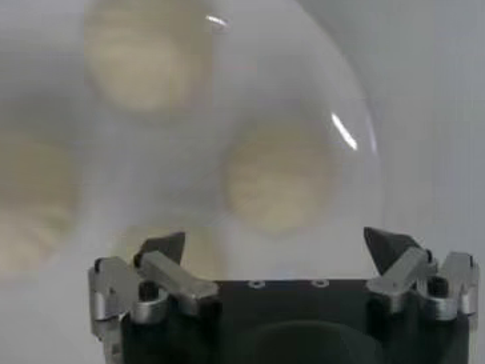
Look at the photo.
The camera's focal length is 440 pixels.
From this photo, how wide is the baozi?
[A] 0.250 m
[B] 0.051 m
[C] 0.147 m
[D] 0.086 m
D
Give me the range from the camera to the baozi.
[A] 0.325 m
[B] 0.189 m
A
